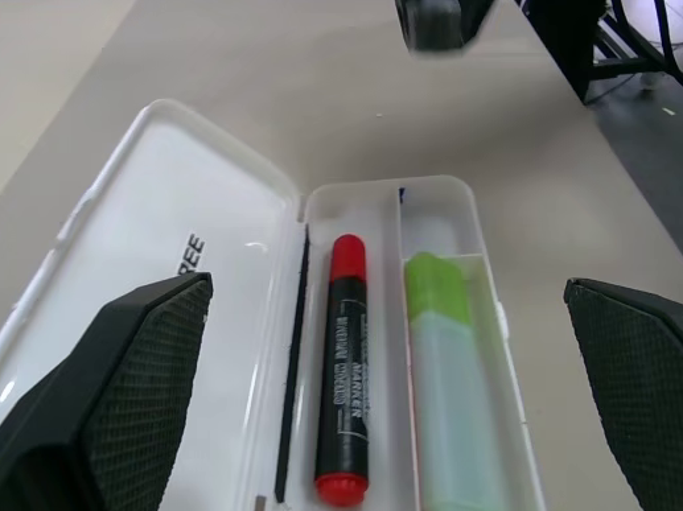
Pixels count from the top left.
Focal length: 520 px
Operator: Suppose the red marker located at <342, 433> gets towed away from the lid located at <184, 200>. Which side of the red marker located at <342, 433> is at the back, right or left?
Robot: left
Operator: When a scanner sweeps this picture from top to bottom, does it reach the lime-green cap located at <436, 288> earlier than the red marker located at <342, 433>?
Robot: yes
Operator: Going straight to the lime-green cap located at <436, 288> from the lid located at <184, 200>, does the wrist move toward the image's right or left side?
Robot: right
